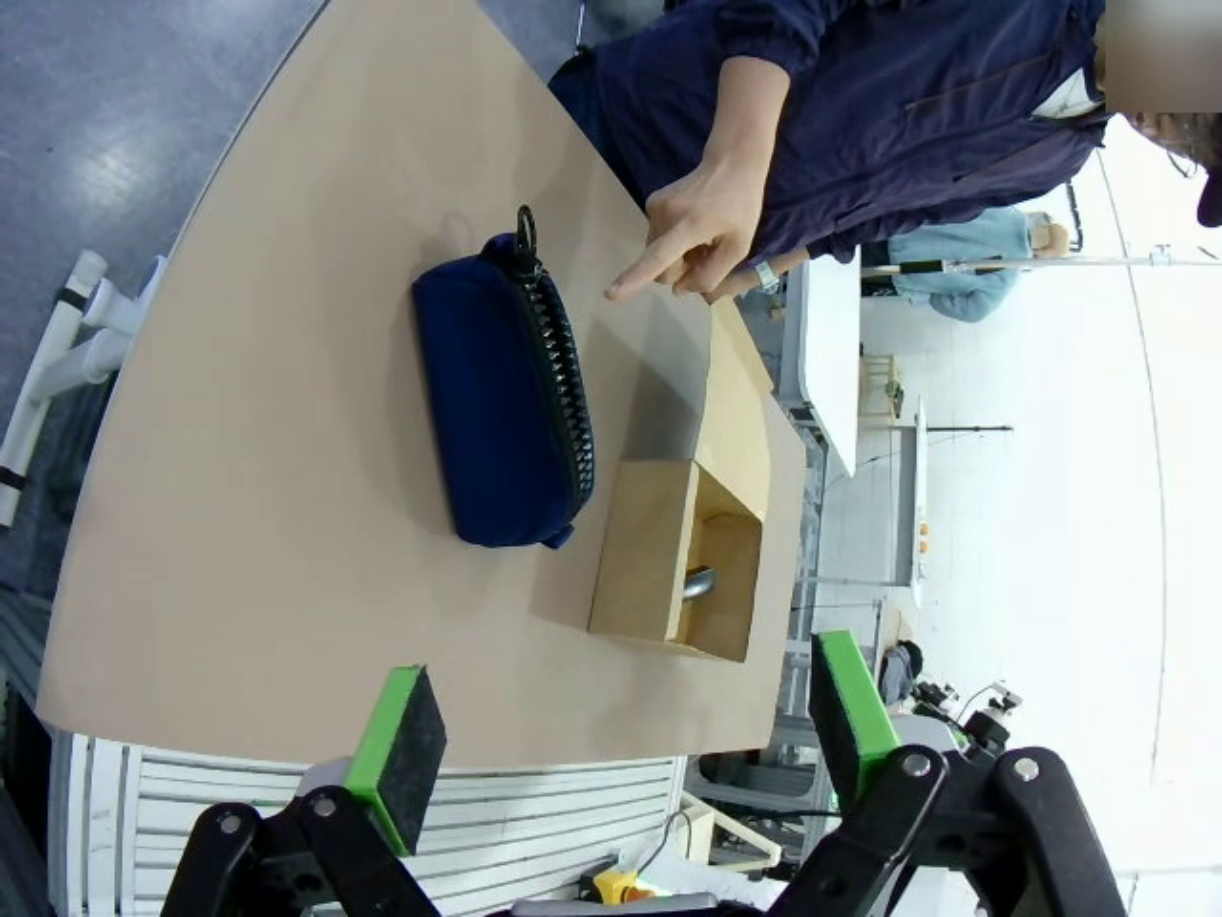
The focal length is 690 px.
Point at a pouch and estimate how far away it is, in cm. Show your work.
Location: (501, 402)
Edge pixels: (479, 254), (534, 543)
Apparent span = sqrt((534 - 479)**2 + (543 - 254)**2) = 294 px
True span ~ 20.4 cm
Depth = focal length * true span / apparent span = 690 * 20.4 / 294 = 47.9 cm
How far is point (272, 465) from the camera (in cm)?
37.1
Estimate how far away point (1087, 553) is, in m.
3.568
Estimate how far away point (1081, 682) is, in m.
3.345
